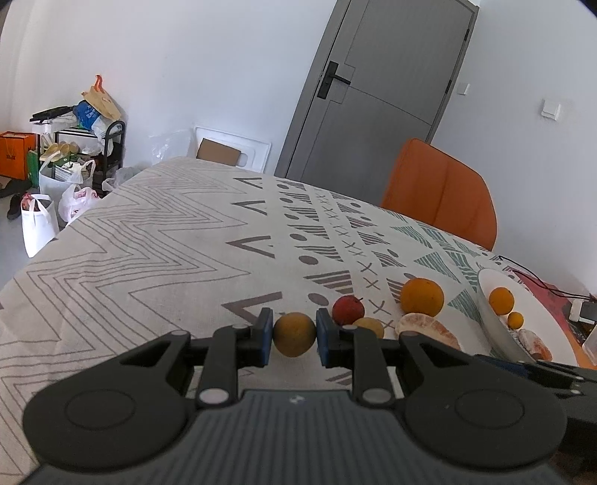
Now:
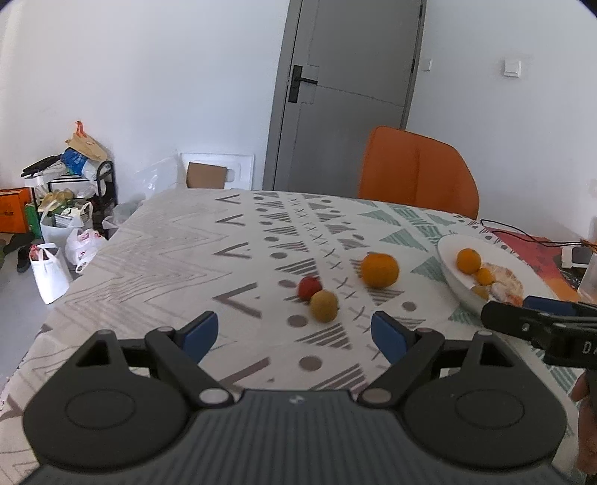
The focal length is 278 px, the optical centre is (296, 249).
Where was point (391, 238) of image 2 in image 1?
[425, 260]
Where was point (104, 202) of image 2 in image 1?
[108, 162]
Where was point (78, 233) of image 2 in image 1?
[76, 190]
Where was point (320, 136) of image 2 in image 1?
[342, 138]
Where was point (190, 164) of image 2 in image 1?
[204, 141]
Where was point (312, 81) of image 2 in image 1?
[345, 81]
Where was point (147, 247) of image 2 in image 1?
[145, 218]
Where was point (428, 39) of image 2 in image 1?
[468, 64]
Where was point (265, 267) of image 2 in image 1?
[291, 272]
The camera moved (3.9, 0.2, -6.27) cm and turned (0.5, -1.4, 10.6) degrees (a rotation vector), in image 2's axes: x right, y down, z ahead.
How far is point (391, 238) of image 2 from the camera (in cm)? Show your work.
Match in image 1: (425, 260)
Lens distortion: too large to triangulate
Depth ≈ 41.0 cm
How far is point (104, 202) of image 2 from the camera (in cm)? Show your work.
Match in image 1: (108, 162)
Lens distortion: too large to triangulate
Depth ≈ 139.0 cm
